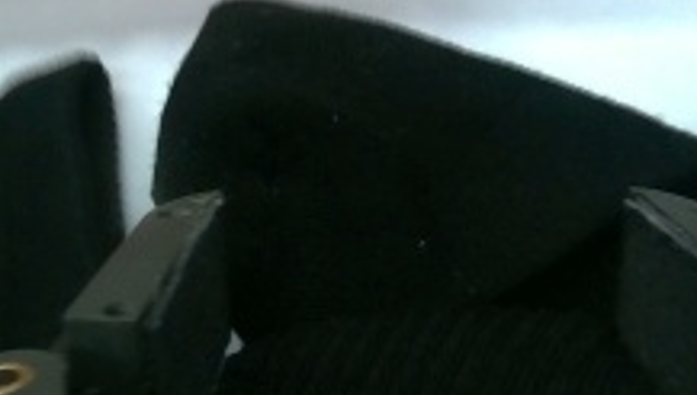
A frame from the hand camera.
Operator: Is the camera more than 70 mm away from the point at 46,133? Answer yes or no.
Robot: yes
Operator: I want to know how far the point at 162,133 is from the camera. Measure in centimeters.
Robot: 12.0
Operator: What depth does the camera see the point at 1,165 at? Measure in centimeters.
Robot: 13.9
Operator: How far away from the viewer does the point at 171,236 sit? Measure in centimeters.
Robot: 8.7
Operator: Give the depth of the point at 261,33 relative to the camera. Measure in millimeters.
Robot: 131
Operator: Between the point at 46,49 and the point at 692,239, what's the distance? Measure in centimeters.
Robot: 14.1
